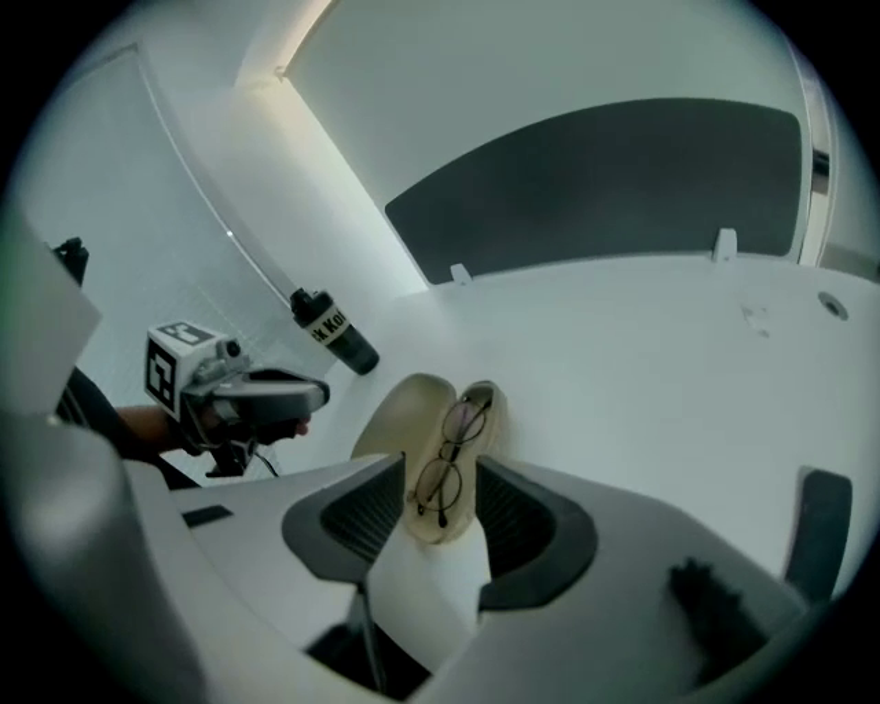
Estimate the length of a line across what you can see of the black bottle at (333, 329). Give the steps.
True span ≈ 6.9 cm
Edges: (320, 343), (346, 317)
Span in pixels = √((346 - 320)² + (343 - 317)²) = 37 px
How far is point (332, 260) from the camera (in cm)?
57.3
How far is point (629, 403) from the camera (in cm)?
15.7
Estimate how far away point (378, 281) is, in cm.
69.4
